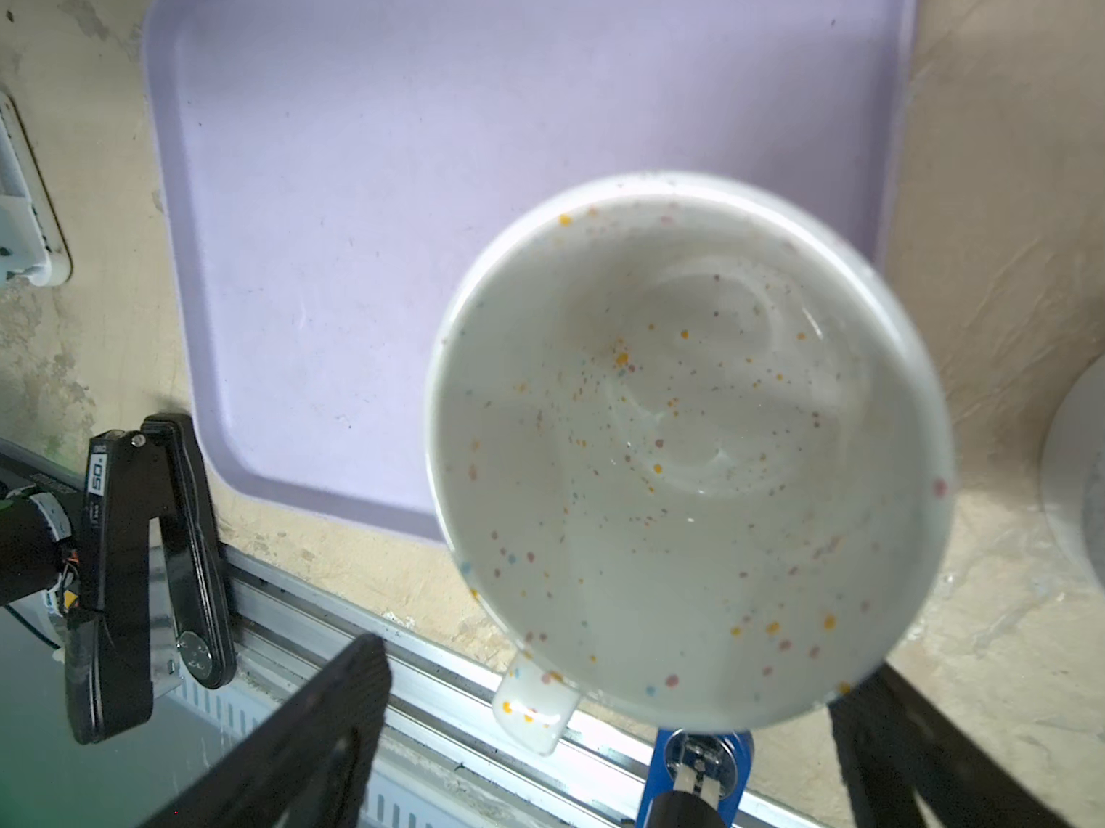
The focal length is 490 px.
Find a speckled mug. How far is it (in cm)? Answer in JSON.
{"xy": [767, 375], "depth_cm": 15.8}
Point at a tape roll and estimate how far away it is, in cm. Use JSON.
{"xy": [1087, 509], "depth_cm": 12.2}
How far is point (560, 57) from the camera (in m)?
0.168
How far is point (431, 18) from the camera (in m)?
0.181
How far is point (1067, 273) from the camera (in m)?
0.134
